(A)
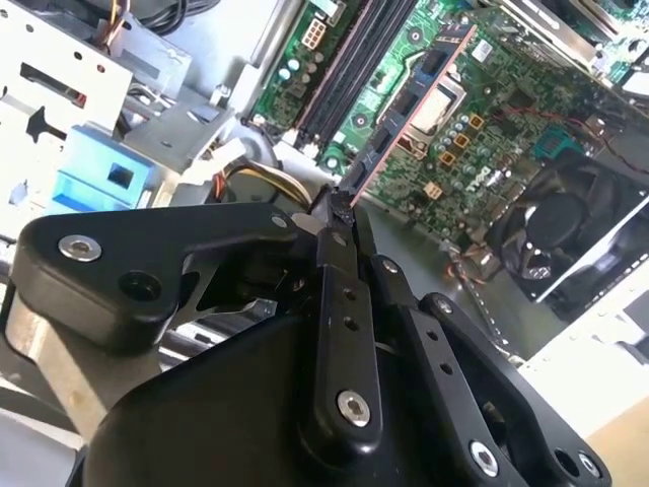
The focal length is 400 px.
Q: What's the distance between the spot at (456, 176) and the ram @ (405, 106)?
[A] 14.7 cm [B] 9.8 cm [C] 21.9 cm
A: [C]
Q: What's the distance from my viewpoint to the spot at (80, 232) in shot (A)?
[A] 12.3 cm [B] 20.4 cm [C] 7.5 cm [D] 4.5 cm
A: [C]
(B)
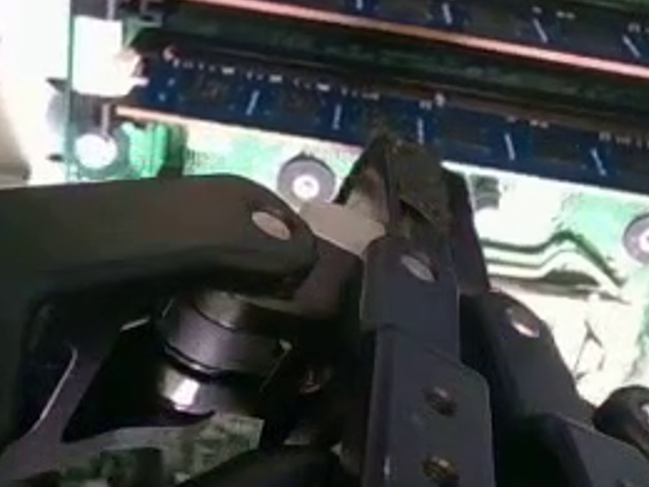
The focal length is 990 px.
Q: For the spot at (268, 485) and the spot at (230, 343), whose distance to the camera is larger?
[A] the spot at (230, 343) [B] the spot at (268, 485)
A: [A]
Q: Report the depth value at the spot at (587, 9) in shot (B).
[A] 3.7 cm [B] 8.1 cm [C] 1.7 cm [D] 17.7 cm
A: [D]
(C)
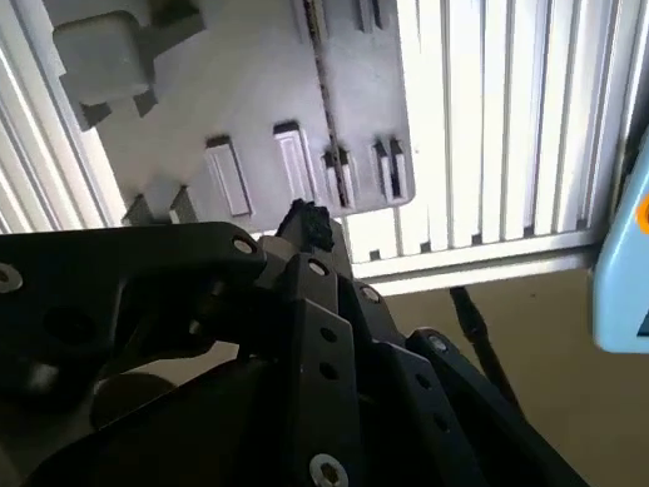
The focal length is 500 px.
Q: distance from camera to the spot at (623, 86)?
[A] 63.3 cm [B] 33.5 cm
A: [B]
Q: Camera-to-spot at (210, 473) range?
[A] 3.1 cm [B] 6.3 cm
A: [B]
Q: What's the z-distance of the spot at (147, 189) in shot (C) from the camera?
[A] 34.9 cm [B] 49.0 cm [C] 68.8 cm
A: [A]
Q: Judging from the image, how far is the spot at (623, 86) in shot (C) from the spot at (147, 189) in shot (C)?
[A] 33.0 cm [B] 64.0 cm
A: [A]
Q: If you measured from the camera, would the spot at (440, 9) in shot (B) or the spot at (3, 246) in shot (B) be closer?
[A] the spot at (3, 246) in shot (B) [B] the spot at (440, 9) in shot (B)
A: [A]
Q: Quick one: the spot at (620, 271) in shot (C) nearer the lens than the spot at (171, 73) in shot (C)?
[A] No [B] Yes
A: [A]
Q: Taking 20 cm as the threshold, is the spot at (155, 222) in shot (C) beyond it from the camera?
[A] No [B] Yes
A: [B]
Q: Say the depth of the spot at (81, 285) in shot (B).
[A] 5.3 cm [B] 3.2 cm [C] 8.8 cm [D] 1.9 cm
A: [C]
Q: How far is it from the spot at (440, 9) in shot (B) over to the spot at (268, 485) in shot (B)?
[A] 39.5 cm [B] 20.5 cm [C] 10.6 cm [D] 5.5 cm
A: [C]
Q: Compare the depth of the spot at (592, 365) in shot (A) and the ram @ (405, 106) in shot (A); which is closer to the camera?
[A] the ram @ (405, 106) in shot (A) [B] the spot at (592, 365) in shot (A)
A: [A]
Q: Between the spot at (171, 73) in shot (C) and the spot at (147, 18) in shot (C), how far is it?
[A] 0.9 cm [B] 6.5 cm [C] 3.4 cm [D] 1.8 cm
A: [C]
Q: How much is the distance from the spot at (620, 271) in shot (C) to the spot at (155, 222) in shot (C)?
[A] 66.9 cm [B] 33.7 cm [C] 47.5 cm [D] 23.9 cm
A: [B]
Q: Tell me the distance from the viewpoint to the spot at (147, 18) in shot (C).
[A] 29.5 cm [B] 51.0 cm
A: [A]
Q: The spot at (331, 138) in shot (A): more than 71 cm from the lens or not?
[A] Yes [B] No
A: [B]
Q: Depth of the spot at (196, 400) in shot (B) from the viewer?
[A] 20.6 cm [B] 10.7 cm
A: [B]
